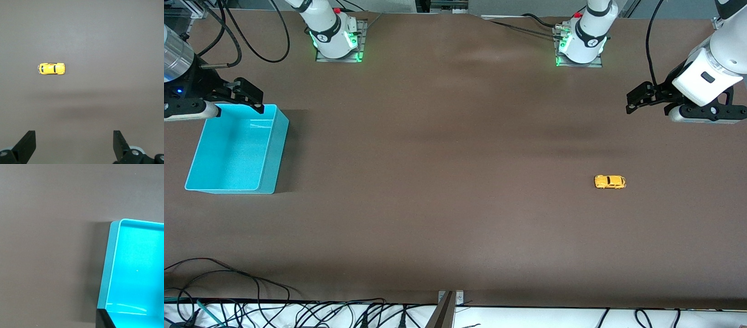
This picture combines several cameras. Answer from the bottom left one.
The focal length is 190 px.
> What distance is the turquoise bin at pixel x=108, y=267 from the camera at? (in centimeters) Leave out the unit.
58.0
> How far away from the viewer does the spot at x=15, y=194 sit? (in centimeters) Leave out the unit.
55.4
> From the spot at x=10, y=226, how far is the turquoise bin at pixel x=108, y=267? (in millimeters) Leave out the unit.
319
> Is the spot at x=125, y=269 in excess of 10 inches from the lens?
Yes.
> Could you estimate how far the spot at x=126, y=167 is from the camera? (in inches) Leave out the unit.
23.5
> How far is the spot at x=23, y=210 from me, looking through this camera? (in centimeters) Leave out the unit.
56.5
